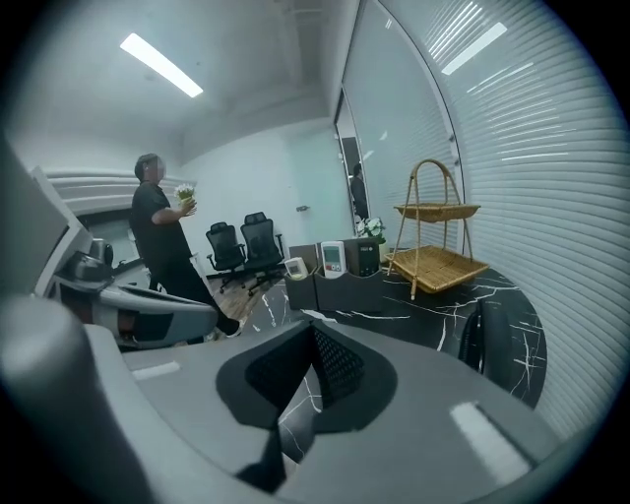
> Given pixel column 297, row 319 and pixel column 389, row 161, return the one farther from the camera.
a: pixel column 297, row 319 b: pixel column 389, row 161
b
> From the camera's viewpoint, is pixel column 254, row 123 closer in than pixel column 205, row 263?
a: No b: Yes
b
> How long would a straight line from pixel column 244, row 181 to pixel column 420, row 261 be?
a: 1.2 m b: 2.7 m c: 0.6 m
b
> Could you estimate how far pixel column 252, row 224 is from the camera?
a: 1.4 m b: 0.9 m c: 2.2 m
c
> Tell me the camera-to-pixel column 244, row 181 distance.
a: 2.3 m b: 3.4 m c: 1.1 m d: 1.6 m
a
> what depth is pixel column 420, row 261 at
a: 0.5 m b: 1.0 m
a
